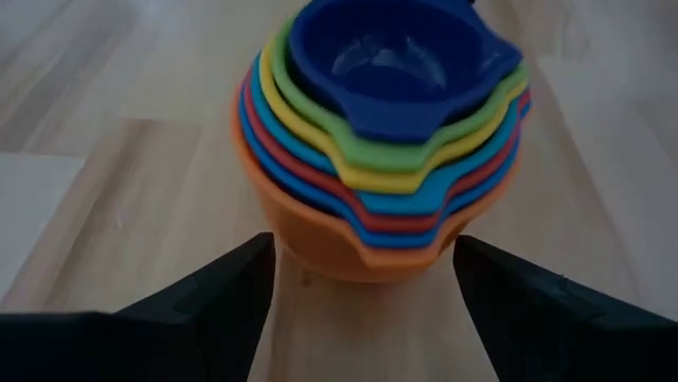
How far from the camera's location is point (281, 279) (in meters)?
0.121

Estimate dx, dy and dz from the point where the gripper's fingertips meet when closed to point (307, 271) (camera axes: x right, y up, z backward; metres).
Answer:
(-0.022, -0.008, -0.014)

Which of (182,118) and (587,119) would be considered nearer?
(182,118)

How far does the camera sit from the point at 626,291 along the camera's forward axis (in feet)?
0.419

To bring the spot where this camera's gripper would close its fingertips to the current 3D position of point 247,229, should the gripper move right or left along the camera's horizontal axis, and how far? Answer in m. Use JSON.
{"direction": "left", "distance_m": 0.046}

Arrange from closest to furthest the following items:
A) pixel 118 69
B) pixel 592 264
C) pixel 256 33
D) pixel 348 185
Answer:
pixel 348 185, pixel 592 264, pixel 118 69, pixel 256 33

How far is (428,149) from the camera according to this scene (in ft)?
0.227

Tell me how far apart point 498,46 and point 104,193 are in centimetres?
14.7

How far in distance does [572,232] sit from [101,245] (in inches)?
7.23

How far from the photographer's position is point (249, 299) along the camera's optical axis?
0.083 m

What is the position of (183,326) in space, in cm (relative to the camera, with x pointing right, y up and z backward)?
(-2.5, -2.1, -5.5)

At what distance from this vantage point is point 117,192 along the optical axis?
0.136 metres

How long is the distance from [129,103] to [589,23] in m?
0.299

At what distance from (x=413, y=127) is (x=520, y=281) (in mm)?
42

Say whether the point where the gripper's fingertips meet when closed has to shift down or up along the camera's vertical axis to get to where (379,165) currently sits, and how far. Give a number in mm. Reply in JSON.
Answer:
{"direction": "up", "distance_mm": 25}

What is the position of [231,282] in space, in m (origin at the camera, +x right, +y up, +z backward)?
(-0.023, -0.018, -0.072)

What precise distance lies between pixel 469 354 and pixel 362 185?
0.079 meters

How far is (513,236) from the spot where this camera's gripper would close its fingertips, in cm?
6.6

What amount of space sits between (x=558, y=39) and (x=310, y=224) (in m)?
0.239

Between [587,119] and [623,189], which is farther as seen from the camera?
[587,119]

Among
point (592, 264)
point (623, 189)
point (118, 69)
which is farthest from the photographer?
point (118, 69)

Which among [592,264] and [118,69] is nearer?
[592,264]

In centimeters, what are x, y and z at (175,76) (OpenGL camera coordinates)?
(-8.7, 6.1, -17.8)

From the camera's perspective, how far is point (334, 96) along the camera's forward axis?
0.069 metres

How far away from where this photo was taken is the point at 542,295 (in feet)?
0.225

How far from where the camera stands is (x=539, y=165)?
16.1cm

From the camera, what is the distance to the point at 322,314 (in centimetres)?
11.5
